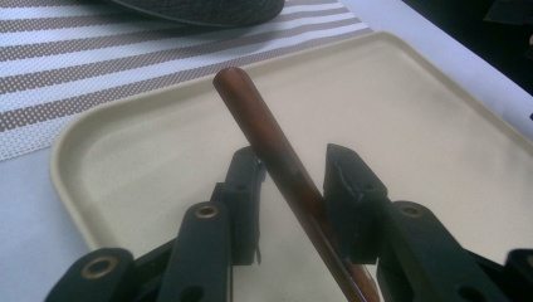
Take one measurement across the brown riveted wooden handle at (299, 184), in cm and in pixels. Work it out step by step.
Real size ≈ 1.1 cm
Edges: (283, 195), (310, 178)
Size in the image = √((310 − 283)² + (195 − 178)²) = 32 px
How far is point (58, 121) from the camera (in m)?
0.134
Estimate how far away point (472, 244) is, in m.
0.187
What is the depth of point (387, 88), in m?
0.272
